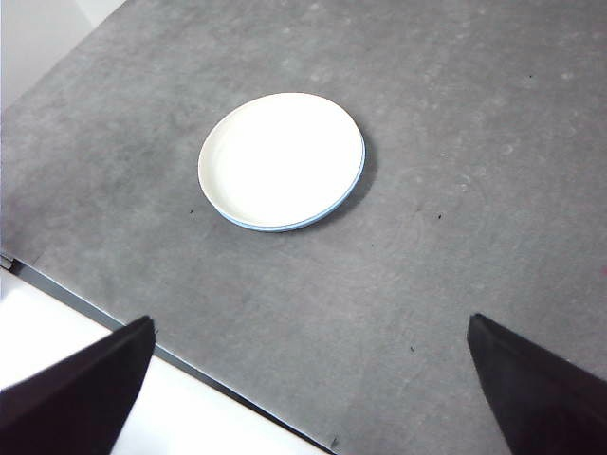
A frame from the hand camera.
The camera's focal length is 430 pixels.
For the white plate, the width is 0.20 m.
